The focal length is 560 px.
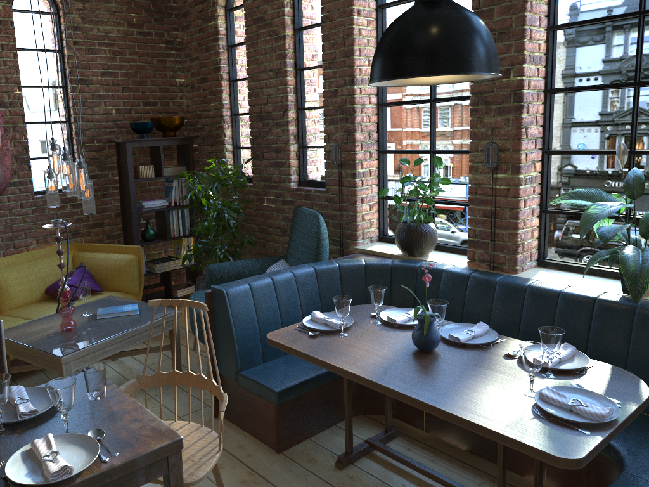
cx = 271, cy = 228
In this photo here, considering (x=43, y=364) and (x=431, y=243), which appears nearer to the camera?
(x=43, y=364)

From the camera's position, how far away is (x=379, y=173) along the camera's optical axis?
164 inches

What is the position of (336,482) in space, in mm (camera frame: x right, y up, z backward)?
(317, -1226, -2706)

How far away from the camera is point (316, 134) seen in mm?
4481

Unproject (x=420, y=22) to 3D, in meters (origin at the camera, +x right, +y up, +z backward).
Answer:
(0.56, 0.78, -2.10)

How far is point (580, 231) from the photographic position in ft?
8.54

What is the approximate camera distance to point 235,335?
3.14m

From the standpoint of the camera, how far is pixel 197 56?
5384 mm

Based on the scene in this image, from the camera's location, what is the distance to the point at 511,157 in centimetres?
310

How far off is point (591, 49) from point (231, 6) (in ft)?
10.3

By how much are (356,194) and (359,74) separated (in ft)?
2.80

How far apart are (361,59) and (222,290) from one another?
6.38 feet

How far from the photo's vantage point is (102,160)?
5.22m

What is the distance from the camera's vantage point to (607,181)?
301 cm

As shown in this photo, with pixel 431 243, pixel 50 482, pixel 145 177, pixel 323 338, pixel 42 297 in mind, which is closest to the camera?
pixel 50 482

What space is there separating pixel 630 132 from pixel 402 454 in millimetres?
2028

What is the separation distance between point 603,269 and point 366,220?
1.59 m

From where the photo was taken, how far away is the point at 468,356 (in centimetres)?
249

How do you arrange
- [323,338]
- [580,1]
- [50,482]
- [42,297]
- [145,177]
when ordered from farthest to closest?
[145,177]
[42,297]
[580,1]
[323,338]
[50,482]

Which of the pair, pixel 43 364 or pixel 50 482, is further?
pixel 43 364

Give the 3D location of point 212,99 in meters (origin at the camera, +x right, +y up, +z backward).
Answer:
(-0.57, 1.22, -5.30)

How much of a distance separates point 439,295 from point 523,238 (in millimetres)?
575
